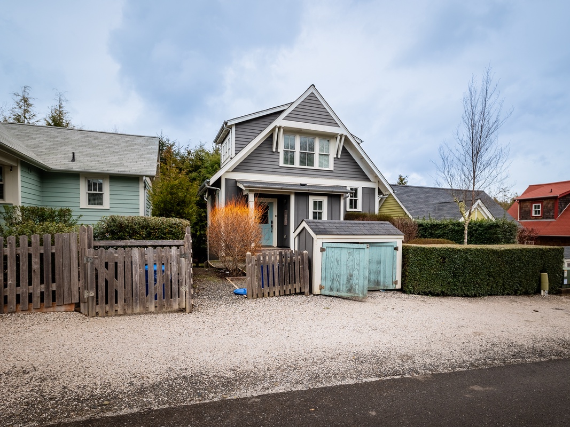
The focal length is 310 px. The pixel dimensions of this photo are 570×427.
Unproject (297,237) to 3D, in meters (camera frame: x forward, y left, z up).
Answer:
(10.12, -0.41, -0.78)

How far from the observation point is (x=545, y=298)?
10.0 m

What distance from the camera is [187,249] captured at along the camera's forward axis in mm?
7069

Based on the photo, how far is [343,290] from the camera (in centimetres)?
857

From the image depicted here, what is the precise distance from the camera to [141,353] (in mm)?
4798

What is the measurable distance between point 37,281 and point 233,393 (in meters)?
5.00

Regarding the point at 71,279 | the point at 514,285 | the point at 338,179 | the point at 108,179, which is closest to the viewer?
the point at 71,279

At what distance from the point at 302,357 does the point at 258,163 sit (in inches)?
473

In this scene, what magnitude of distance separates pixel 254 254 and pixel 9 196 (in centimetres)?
911

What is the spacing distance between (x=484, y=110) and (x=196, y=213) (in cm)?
1505

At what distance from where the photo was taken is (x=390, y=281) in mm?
9784

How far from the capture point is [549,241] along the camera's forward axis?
25.2 meters

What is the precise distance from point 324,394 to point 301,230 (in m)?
6.33

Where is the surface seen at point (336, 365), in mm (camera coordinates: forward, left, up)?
(4485, -753, -2223)

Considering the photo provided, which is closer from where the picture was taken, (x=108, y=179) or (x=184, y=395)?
(x=184, y=395)

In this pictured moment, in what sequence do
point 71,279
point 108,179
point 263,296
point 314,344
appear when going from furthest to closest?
point 108,179
point 263,296
point 71,279
point 314,344

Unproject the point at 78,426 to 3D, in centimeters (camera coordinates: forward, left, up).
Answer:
(305, 199, -206)

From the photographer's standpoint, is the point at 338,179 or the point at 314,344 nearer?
the point at 314,344

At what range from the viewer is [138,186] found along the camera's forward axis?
1428 centimetres

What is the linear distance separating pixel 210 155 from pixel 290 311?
2254 cm

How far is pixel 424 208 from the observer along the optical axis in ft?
78.8

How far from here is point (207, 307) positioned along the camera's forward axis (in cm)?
742
